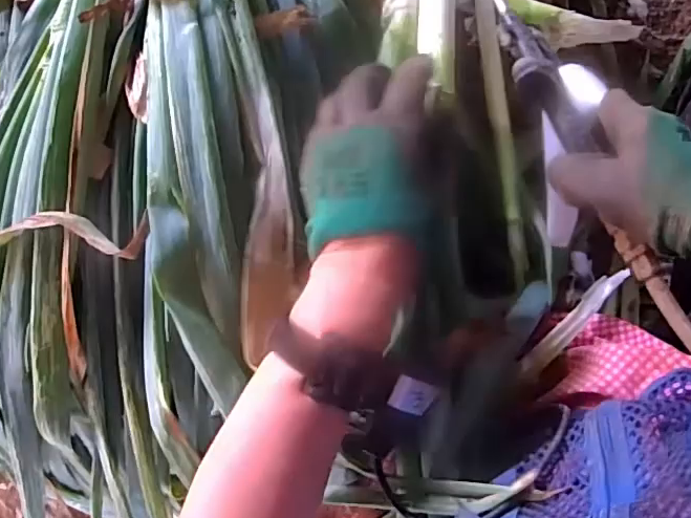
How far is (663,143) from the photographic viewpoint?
332mm

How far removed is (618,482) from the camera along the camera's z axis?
310 mm

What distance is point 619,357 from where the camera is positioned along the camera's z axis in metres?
0.40

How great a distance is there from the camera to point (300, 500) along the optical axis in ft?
1.12

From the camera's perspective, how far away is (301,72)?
52.4 cm

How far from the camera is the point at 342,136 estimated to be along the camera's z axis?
0.37 m

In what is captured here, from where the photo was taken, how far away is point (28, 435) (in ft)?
1.56

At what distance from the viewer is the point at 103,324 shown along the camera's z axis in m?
0.48
